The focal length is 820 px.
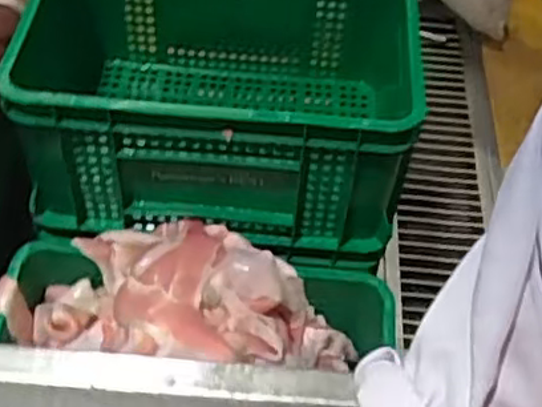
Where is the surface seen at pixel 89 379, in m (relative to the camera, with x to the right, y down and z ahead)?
(-0.135, 0.131, 0.623)

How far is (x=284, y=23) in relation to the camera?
4.037 feet

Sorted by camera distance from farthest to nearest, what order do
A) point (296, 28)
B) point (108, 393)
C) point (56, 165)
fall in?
point (296, 28), point (56, 165), point (108, 393)

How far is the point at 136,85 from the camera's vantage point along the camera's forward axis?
4.297 ft

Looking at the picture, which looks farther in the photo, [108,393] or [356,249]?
[356,249]

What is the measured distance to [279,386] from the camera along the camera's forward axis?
626 millimetres

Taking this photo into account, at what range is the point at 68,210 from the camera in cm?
112.6

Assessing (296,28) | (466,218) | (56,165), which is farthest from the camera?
(466,218)

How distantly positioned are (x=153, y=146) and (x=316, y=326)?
1.196 ft

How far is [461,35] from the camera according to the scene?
2215 millimetres

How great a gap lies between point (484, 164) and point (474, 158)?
1.13 inches

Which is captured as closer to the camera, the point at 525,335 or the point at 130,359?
the point at 525,335

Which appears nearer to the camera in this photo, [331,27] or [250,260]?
[250,260]

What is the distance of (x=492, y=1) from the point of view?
2.281m

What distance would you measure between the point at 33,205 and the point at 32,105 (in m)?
0.221

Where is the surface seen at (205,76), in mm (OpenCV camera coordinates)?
(-105, -203, 1303)

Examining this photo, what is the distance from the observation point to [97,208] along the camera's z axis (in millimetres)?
1109

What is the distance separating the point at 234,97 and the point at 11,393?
0.802 metres

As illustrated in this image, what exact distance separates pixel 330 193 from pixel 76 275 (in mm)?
373

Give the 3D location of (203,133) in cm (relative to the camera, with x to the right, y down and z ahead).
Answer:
(-8.1, -8.4, 98.2)

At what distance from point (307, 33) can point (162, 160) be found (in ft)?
1.194

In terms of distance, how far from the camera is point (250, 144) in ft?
3.278

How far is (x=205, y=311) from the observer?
106.0 centimetres
